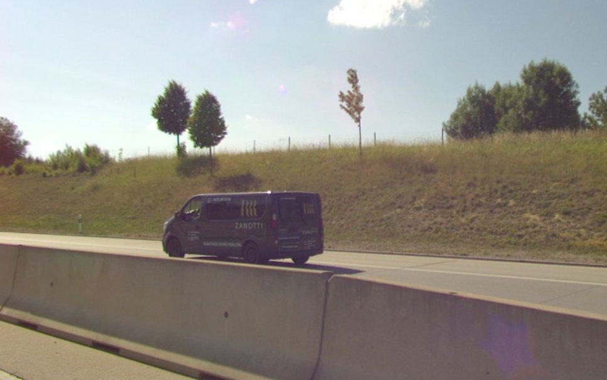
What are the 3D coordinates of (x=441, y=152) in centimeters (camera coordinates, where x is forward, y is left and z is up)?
(3171, -711, 186)

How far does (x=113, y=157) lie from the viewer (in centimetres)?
5850

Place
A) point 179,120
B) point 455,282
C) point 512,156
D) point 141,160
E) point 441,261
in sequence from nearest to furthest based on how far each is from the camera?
point 455,282, point 441,261, point 512,156, point 179,120, point 141,160

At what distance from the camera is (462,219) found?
23.3m

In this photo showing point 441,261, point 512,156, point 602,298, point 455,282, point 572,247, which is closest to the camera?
point 602,298

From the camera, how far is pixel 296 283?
1317 centimetres

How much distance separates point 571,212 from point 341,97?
16.9 meters

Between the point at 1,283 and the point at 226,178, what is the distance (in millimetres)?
31289

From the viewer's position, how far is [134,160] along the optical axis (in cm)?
5859

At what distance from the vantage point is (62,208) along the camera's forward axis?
49.8 meters

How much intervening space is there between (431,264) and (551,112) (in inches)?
1294

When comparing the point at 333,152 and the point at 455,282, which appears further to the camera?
the point at 333,152

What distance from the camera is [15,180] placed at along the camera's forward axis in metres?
72.6

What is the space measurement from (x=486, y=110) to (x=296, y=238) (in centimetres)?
4039

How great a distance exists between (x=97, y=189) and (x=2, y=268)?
141 feet

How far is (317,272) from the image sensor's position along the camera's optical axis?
48.8ft

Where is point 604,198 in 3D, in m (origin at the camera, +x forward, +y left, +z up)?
(20.67, -10.23, -0.27)

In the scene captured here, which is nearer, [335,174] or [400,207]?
[400,207]

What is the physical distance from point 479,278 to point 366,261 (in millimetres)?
2406

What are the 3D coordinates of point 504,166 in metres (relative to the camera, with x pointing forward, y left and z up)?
(26.66, -8.71, 0.99)

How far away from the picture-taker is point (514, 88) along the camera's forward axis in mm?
50684

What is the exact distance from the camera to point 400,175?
29908mm

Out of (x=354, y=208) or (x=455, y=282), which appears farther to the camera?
(x=354, y=208)
